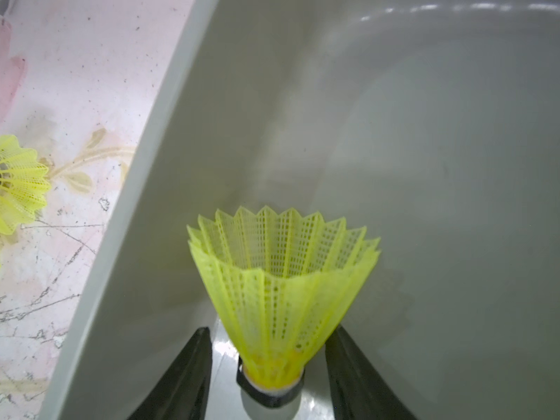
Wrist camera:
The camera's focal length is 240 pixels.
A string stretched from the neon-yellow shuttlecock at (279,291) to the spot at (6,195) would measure 9.1 in.
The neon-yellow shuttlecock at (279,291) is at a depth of 2.7 in.
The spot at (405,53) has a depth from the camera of 4.3 in.
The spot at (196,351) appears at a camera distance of 3.1 in.
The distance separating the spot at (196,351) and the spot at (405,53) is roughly 5.7 in.
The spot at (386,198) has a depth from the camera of 4.3 in.
